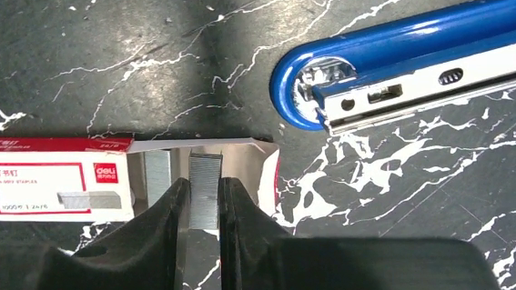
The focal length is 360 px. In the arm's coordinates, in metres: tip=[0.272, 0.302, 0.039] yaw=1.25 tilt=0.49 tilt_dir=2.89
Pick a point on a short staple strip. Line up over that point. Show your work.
Short staple strip: pixel (205, 165)
Going straight down, the gripper lands at: (207, 172)
Offset right in the image: about -0.001 m
Offset up in the image: about 0.003 m
Image right, in the arm's axes = (cos(yaw), sin(yaw)) = (cos(1.25), sin(1.25)) = (0.315, 0.949)
Image up, in the arm's axes = (-sin(yaw), cos(yaw)) = (-0.949, 0.315)
Move = offset right * image right + offset up * image up = -0.001 * (0.315, 0.949) + 0.003 * (-0.949, 0.315) = (-0.003, 0.000) m
New position = tip + move = (0.272, 0.302) + (-0.003, 0.000) = (0.269, 0.302) m
Length of the move = sqrt((-0.003)^2 + 0.000^2) = 0.003 m
Lined up already (within 0.02 m)? 0.003 < 0.02, so yes
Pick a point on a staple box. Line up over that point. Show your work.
Staple box: pixel (50, 186)
Going straight down, the gripper lands at: (207, 172)
Offset right in the image: about -0.070 m
Offset up in the image: about -0.006 m
Image right, in the arm's axes = (cos(yaw), sin(yaw)) = (cos(1.25), sin(1.25)) = (0.315, 0.949)
Image up, in the arm's axes = (-sin(yaw), cos(yaw)) = (-0.949, 0.315)
Move = offset right * image right + offset up * image up = -0.070 * (0.315, 0.949) + (-0.006) * (-0.949, 0.315) = (-0.016, -0.068) m
New position = tip + move = (0.272, 0.302) + (-0.016, -0.068) = (0.256, 0.234) m
Length of the move = sqrt((-0.016)^2 + (-0.068)^2) = 0.070 m
Lined up already (within 0.02 m)? 0.070 >= 0.02, so no
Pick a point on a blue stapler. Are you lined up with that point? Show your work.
Blue stapler: pixel (389, 41)
Going straight down, the gripper lands at: (207, 172)
Offset right in the image: about 0.072 m
Offset up in the image: about 0.057 m
Image right, in the arm's axes = (cos(yaw), sin(yaw)) = (cos(1.25), sin(1.25)) = (0.315, 0.949)
Image up, in the arm's axes = (-sin(yaw), cos(yaw)) = (-0.949, 0.315)
Move = offset right * image right + offset up * image up = 0.072 * (0.315, 0.949) + 0.057 * (-0.949, 0.315) = (-0.031, 0.086) m
New position = tip + move = (0.272, 0.302) + (-0.031, 0.086) = (0.241, 0.388) m
Length of the move = sqrt((-0.031)^2 + 0.086^2) = 0.091 m
Lined up (within 0.02 m)? 0.091 >= 0.02, so no
